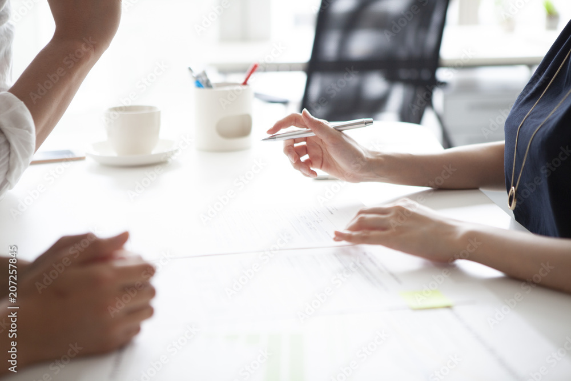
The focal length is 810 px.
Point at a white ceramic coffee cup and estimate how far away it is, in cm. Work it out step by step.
Location: (133, 129)
Edges: (106, 128), (160, 128)
Apparent span = 160 - 106 = 54 px
Physical span ~ 8.0 cm
Distance = focal length * physical span / apparent span = 810 * 8.0 / 54 = 120.0 cm
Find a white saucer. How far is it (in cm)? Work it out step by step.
Location: (131, 160)
Edges: (87, 155), (173, 153)
Apparent span = sqrt((173 - 87)**2 + (155 - 153)**2) = 86 px
Physical span ~ 13.1 cm
Distance = focal length * physical span / apparent span = 810 * 13.1 / 86 = 123.4 cm
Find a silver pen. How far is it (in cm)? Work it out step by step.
Location: (310, 132)
Edges: (261, 139), (372, 121)
Apparent span = sqrt((372 - 261)**2 + (139 - 121)**2) = 112 px
Physical span ~ 15.6 cm
Distance = focal length * physical span / apparent span = 810 * 15.6 / 112 = 112.8 cm
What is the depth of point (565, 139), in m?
0.969
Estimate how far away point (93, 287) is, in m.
0.804
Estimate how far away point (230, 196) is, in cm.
110.2
